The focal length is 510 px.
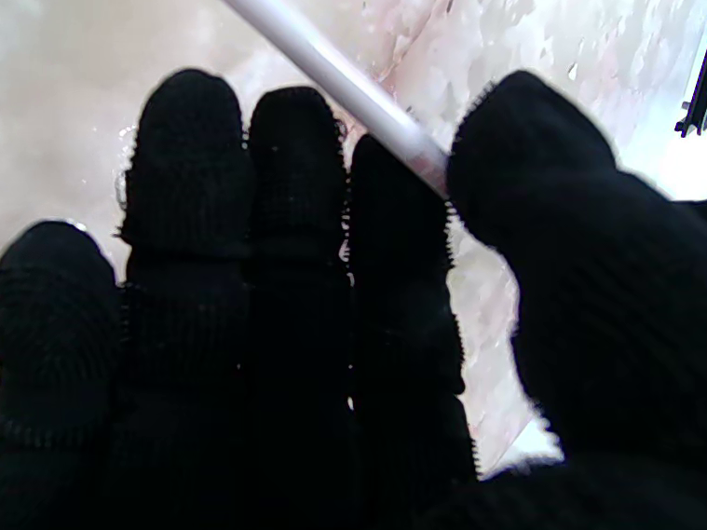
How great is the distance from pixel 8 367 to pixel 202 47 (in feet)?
0.373

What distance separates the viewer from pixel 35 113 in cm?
12.2

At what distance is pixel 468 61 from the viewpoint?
26.3cm

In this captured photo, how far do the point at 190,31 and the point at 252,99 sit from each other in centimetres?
3.1

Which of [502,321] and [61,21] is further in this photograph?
[502,321]

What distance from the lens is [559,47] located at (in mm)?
342

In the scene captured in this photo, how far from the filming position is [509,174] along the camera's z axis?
7.4 cm

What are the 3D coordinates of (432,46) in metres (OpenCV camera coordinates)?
(0.035, -0.099, 0.235)

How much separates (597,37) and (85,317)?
420 millimetres

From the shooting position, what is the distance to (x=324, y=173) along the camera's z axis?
97 mm

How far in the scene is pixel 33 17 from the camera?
0.376ft

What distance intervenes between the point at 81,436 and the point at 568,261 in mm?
73

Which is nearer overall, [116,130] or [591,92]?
[116,130]

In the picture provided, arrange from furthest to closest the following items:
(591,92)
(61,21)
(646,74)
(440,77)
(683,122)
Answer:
(683,122) → (646,74) → (591,92) → (440,77) → (61,21)

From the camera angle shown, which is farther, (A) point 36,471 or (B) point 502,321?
(B) point 502,321

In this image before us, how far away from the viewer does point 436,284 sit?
10.3cm

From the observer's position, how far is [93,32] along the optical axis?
0.412ft

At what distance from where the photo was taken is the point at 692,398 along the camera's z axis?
55mm

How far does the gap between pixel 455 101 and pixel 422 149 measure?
0.598 ft

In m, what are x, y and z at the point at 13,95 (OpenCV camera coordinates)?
(-0.083, -0.042, 0.117)

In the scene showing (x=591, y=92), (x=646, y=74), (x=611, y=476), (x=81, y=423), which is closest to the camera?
(x=611, y=476)

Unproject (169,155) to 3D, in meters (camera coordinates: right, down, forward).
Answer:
(-0.029, -0.018, 0.079)
